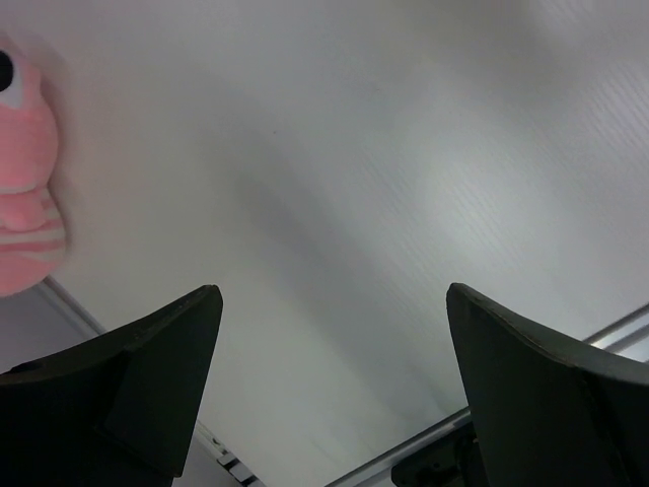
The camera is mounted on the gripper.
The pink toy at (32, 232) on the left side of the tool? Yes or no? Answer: yes
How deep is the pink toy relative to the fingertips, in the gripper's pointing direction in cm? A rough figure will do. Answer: 13 centimetres
